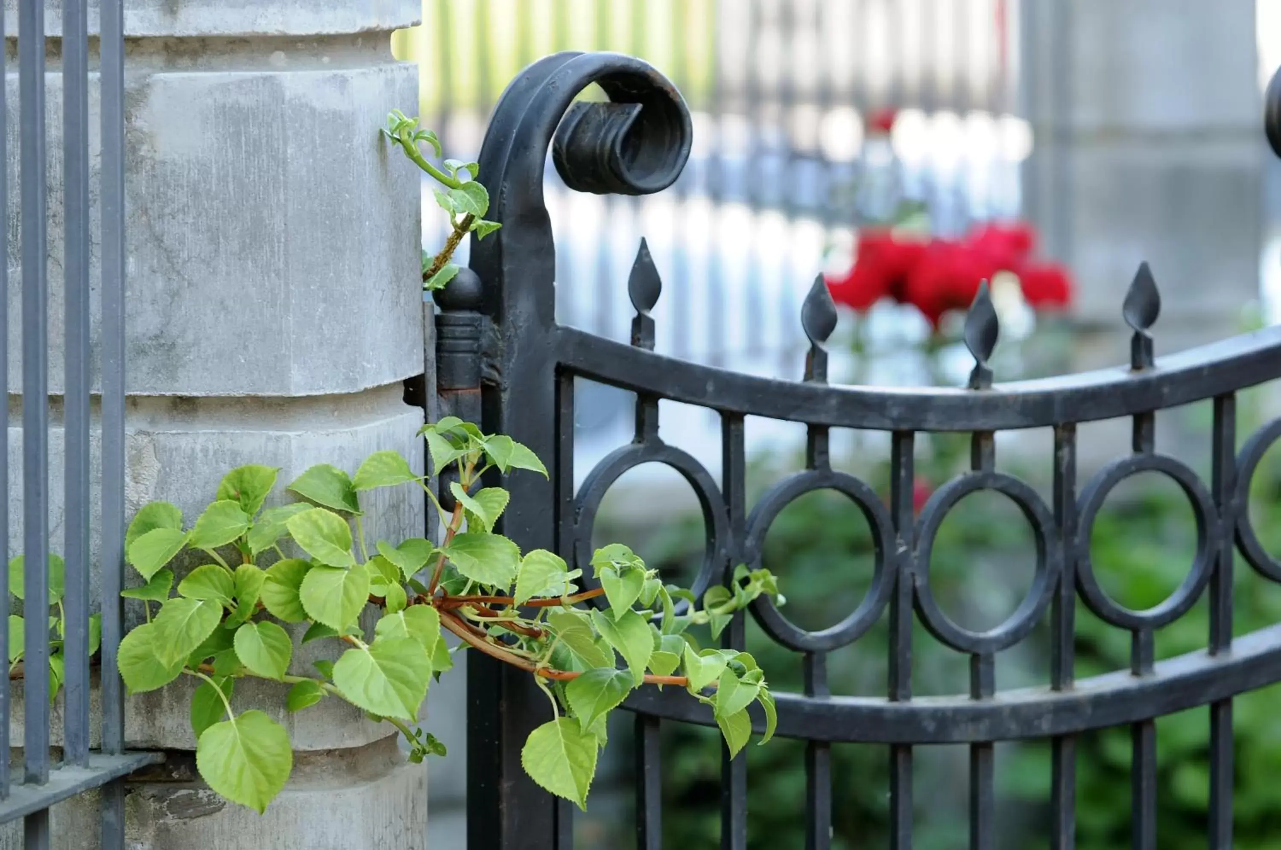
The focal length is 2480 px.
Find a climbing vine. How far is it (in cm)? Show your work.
Location: (411, 617)
Edge pixels: (124, 592), (760, 668)
Span in the image = √((760 - 124)² + (668 - 592)²) = 641 px
Physical span ≈ 41.5 cm
Depth = focal length × physical span / span in the image = 2480 × 41.5 / 641 = 160.6 cm
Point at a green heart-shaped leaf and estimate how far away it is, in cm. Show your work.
Location: (246, 759)
Edge pixels: (200, 736), (287, 780)
Span in the image = √((287 - 200)² + (780 - 736)²) = 97 px
Physical span ≈ 6.1 cm
Depth = focal length × physical span / span in the image = 2480 × 6.1 / 97 = 156.0 cm
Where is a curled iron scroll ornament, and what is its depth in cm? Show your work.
Location: (580, 159)
Edge pixels: (486, 310), (639, 62)
Span in the image = √((639 - 486)² + (310 - 62)²) = 291 px
Physical span ≈ 20.5 cm
Depth = focal length × physical span / span in the image = 2480 × 20.5 / 291 = 174.7 cm
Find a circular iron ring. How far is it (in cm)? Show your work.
Location: (879, 567)
Edge pixels: (821, 470), (826, 650)
Span in the image = √((826 - 821)² + (650 - 470)²) = 180 px
Physical span ≈ 13.5 cm
Depth = focal length × physical span / span in the image = 2480 × 13.5 / 180 = 186.0 cm
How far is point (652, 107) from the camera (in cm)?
175.3
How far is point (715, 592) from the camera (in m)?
1.820
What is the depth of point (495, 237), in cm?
172.8
